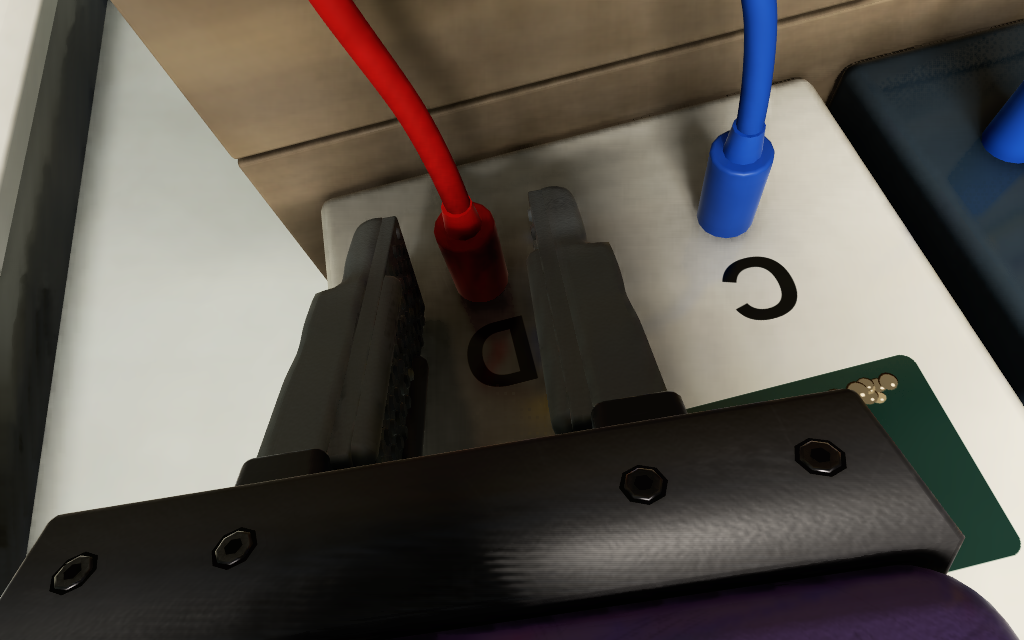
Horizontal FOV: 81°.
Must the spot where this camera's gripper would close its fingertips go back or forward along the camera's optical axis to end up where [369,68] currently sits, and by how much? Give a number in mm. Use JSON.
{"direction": "back", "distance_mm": 47}

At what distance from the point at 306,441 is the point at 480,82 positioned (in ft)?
0.379

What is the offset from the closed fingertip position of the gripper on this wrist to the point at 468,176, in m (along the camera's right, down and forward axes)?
(-0.004, -0.027, 0.032)

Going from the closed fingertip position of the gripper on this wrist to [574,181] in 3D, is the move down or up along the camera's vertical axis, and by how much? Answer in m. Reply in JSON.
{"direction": "up", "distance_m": 0.024}

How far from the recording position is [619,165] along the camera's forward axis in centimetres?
18.0

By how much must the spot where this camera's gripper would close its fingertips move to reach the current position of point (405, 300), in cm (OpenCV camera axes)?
(-1.4, 1.3, -1.5)

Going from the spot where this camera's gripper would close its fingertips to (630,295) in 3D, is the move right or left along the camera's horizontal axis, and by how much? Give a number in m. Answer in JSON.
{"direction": "right", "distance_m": 0.041}

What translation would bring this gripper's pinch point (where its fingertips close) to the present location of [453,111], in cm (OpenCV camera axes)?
(-0.7, -4.2, 2.0)

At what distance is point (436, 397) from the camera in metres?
0.153

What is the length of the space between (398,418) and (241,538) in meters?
0.050

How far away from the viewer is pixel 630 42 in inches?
6.48

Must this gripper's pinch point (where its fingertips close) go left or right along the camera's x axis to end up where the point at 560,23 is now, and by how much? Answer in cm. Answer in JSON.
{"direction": "right", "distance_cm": 2.2}

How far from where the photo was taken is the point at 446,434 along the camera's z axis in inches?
5.86

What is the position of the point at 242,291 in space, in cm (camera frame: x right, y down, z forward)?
(-17.7, -1.9, 39.6)

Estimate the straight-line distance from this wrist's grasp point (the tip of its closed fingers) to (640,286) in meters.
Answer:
0.046

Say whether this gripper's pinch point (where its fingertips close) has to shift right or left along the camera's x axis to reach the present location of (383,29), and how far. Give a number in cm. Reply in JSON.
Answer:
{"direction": "left", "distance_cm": 2.1}

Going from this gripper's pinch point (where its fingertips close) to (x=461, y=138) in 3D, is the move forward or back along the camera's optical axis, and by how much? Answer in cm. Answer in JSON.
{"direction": "forward", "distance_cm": 2.9}

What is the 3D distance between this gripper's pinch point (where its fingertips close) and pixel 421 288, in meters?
0.024

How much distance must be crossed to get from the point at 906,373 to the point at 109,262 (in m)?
0.470

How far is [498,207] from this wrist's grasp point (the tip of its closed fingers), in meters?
0.031
